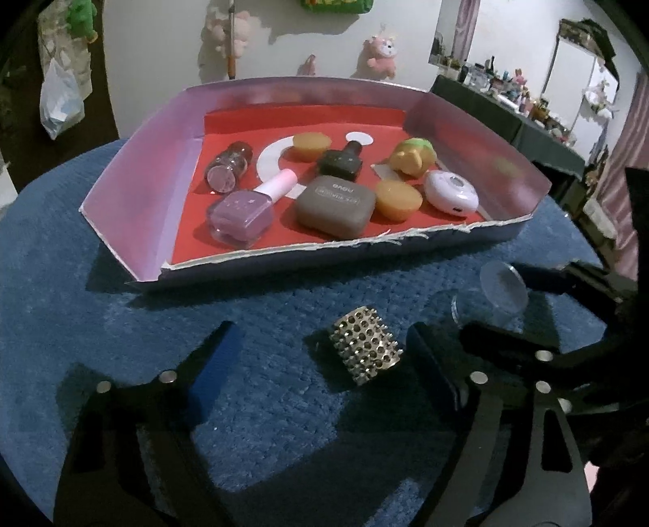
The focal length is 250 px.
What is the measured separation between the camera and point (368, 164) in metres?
0.23

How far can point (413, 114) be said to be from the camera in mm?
291

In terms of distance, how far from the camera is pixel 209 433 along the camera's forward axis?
0.273 feet

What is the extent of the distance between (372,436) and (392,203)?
0.14 metres

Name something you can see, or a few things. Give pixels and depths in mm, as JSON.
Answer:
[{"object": "gold studded cylinder", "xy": [366, 351], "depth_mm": 100}, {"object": "lilac nail polish", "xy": [243, 211], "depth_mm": 139}, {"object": "grey case", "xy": [335, 210], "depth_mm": 152}, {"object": "dark polish bottle", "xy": [343, 160], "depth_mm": 193}, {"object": "cup", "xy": [500, 295], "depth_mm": 108}, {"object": "purple-walled tray", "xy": [134, 195], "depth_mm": 117}]

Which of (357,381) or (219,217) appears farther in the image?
(219,217)

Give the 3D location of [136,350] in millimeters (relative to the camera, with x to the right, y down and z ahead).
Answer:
(-99, 49, 100)

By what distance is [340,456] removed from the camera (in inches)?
3.30

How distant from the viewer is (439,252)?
0.543ft

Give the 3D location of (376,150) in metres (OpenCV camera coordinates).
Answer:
(0.060, -0.119, 0.253)

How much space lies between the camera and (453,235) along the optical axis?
135 mm

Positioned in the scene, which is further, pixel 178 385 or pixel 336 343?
pixel 336 343

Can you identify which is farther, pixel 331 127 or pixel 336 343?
pixel 331 127

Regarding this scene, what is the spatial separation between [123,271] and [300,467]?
0.513 ft

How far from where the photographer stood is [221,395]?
0.314 feet

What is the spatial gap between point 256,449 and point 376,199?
168 mm

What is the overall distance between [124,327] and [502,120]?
1342 mm

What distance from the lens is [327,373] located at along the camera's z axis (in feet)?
0.36
